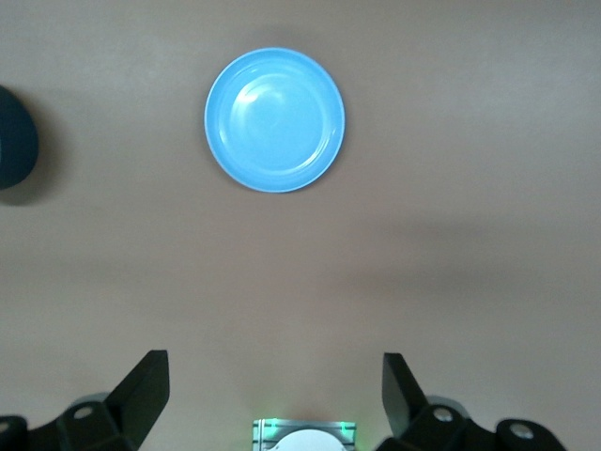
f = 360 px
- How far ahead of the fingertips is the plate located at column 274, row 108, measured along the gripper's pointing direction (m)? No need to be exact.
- 0.39 meters
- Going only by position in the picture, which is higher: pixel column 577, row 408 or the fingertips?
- the fingertips
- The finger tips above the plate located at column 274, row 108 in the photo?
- no
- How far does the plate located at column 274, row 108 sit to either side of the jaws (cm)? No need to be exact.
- left: 3 centimeters
